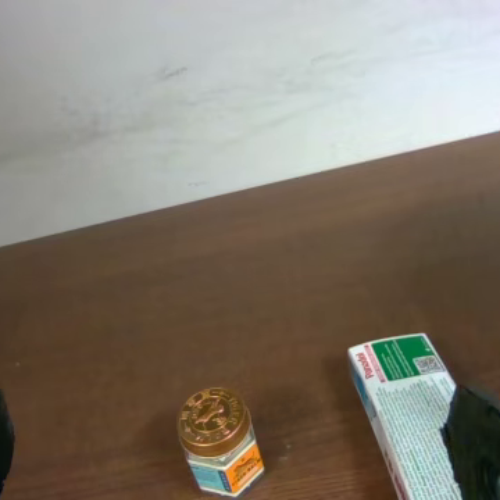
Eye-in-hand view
Q1. Express the small gold-lidded jar's location in a fingertip-centered frame whose axes match the camera (x right, y down, z forward). Units: cm.
A1. (-0.9, 5.9, 14.0)

